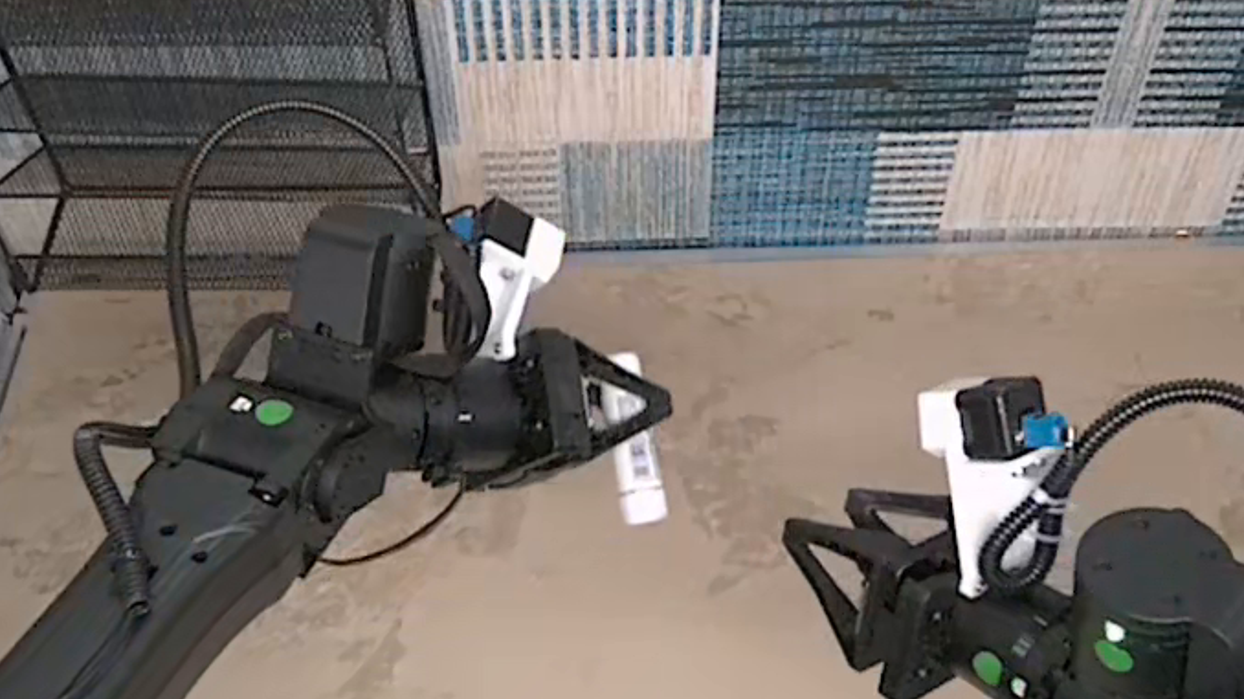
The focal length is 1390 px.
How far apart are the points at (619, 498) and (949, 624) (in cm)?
20.6
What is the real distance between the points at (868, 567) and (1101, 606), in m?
0.127
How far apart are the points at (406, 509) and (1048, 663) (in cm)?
58.4
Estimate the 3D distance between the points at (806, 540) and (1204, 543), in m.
0.197
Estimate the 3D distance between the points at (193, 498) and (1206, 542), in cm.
39.3
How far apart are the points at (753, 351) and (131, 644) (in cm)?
73.6
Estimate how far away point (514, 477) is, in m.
0.717
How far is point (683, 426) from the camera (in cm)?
111.4
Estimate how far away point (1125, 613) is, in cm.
50.7
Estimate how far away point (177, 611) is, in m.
0.518
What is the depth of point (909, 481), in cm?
107.8
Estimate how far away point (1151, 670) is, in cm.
52.0
